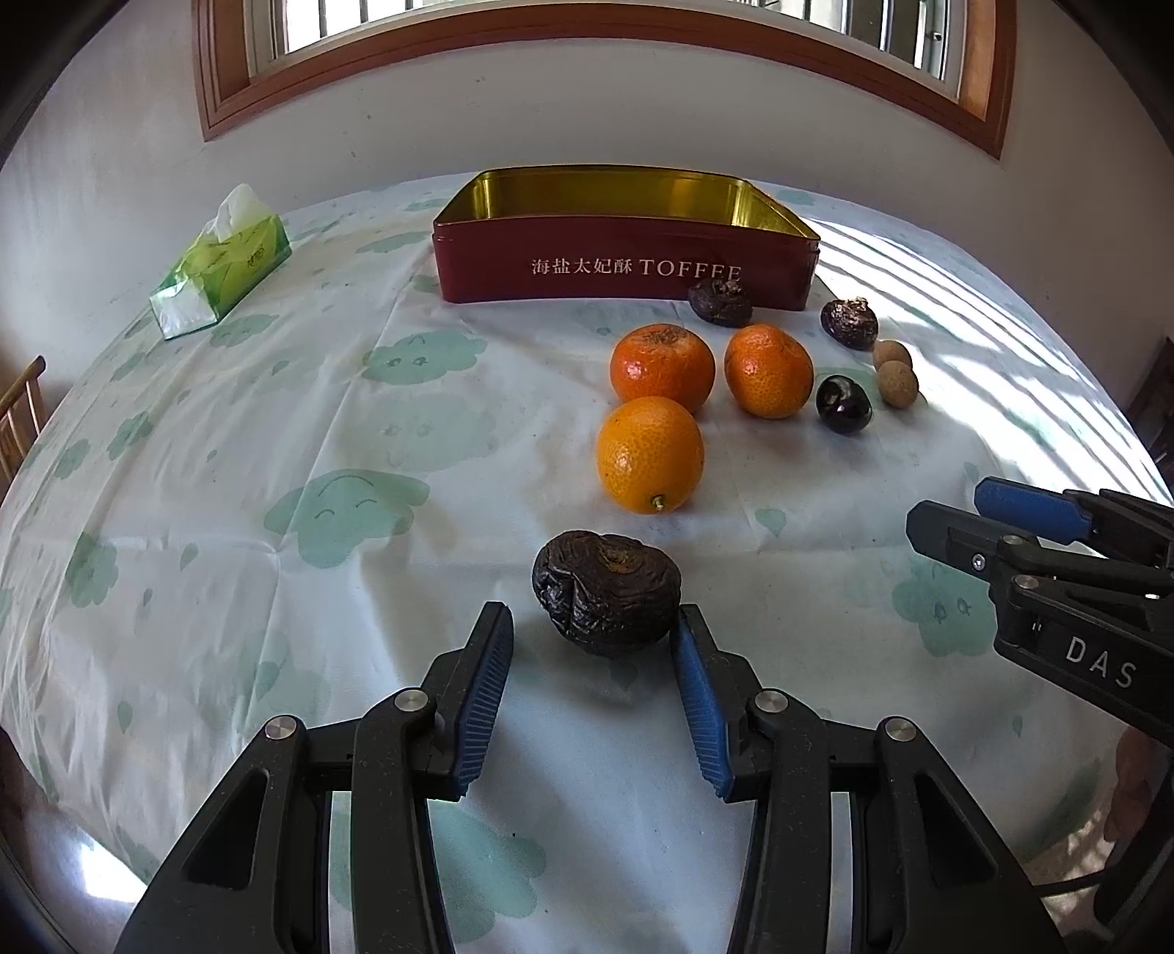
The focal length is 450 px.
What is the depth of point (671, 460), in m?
0.133
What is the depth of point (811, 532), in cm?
14.7
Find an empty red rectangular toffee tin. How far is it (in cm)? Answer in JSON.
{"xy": [624, 273], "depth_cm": 23.2}
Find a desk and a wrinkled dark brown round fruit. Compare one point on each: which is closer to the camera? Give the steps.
Desk: pixel (220, 514), depth ≈ 14.8 cm
Wrinkled dark brown round fruit: pixel (604, 591), depth ≈ 10.4 cm
Depths: 10.4 < 14.8
Closer to the camera: wrinkled dark brown round fruit
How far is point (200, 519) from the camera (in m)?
0.145
